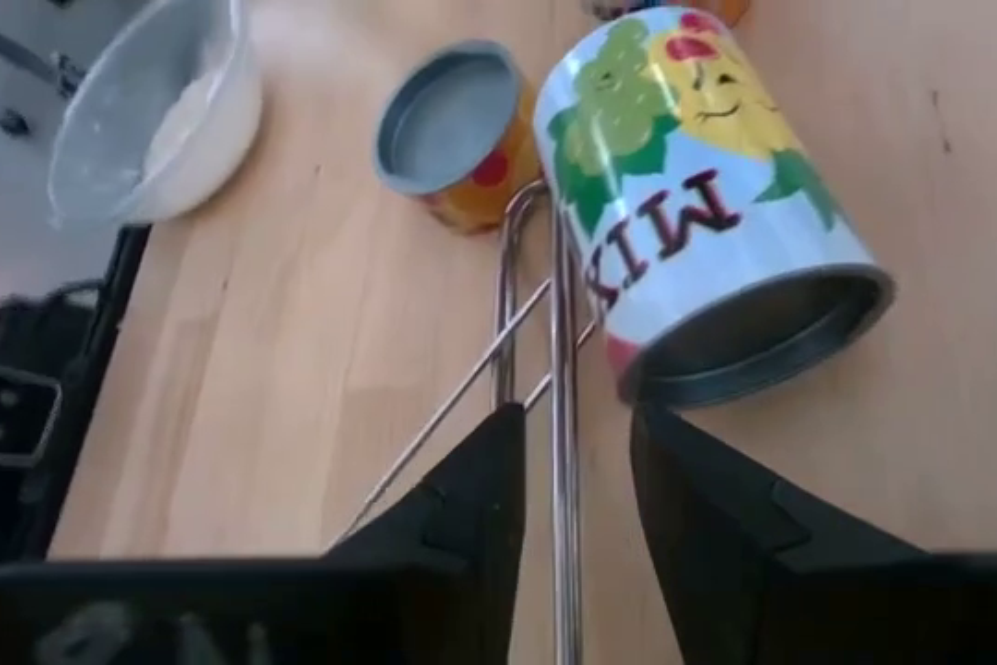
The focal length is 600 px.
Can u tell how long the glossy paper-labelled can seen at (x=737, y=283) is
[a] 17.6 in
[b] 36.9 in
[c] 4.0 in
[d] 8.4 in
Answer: c
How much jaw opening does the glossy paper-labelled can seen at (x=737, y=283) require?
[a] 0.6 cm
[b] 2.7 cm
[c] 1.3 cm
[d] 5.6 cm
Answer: d
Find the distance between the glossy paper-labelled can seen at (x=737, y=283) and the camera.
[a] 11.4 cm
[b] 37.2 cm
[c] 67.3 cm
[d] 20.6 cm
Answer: a
